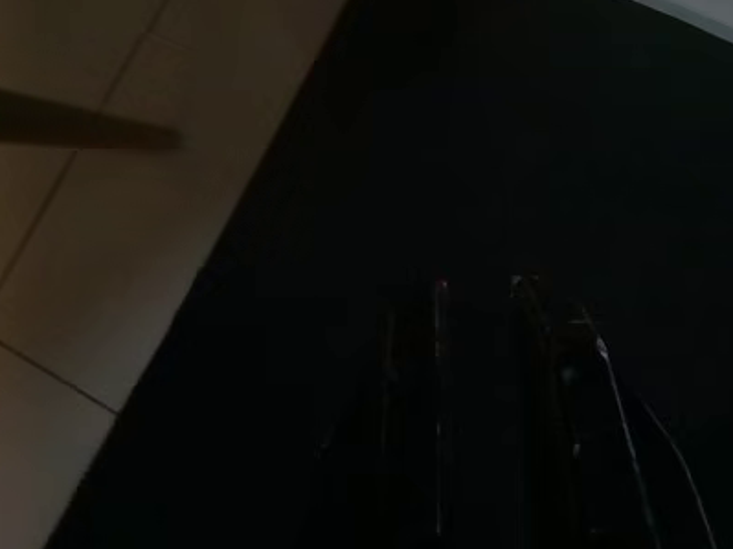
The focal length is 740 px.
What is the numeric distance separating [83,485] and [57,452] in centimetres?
4.6

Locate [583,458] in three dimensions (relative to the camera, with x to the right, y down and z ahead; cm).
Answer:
(2.1, 1.8, 7.2)

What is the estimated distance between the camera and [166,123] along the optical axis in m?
0.828

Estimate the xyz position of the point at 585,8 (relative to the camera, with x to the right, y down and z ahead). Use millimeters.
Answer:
(227, -277, 731)

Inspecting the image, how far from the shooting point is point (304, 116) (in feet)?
2.601

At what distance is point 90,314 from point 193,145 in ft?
0.698

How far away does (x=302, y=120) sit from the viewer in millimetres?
793

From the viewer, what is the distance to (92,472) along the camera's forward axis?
0.792 meters

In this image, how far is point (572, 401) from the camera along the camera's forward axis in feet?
0.254

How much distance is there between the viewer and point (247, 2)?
82.5cm

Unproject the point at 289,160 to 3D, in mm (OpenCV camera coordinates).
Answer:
(-81, -122, 789)

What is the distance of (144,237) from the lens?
2.680ft

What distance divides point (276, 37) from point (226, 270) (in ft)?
0.866

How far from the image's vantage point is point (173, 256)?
806 mm

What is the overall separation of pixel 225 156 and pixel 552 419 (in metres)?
0.765

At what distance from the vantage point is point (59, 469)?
0.802 meters
